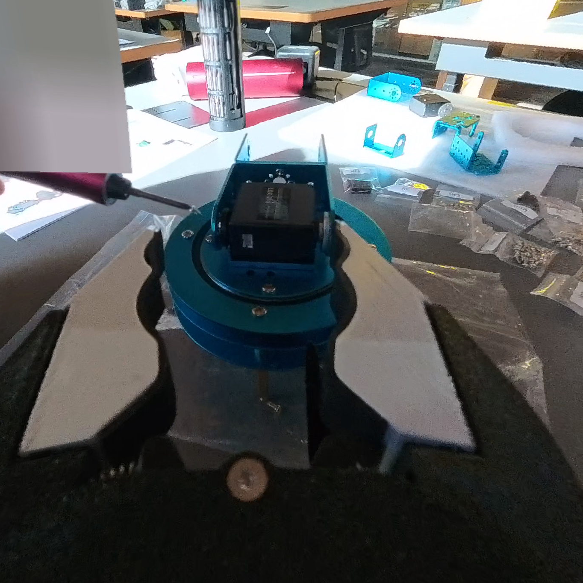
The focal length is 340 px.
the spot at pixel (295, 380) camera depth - 21.3 cm.
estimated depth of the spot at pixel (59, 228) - 31.1 cm.
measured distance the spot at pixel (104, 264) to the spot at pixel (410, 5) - 449.3 cm.
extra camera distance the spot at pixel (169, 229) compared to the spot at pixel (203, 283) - 14.7 cm.
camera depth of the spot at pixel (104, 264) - 27.6 cm.
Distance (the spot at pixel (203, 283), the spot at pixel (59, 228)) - 24.5 cm.
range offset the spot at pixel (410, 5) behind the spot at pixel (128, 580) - 336.8 cm.
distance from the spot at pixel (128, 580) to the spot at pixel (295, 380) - 17.2 cm.
